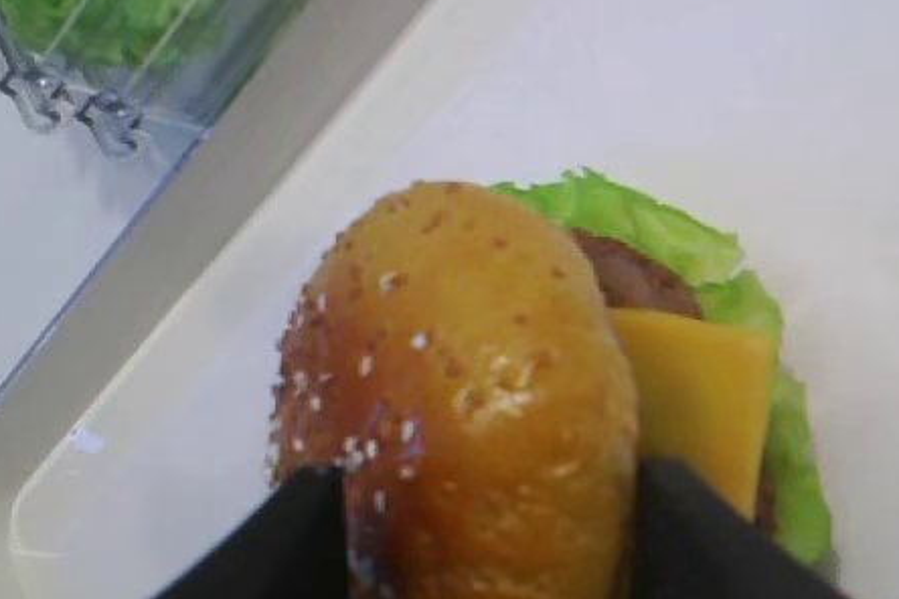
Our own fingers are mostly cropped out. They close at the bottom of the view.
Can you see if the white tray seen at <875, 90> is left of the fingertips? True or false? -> false
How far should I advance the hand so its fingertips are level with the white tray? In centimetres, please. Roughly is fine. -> 10 centimeters
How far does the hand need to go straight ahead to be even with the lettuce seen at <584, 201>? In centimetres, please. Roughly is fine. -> 9 centimeters
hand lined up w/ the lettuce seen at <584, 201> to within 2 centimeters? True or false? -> false
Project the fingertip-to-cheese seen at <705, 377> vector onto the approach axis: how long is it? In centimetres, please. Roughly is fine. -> 4 centimeters
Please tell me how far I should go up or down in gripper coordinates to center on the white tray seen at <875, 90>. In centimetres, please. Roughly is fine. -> up: 4 centimeters
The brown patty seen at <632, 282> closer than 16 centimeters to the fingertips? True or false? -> true
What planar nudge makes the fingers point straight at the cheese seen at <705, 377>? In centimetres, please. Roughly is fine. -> right: 3 centimeters; up: 1 centimeter
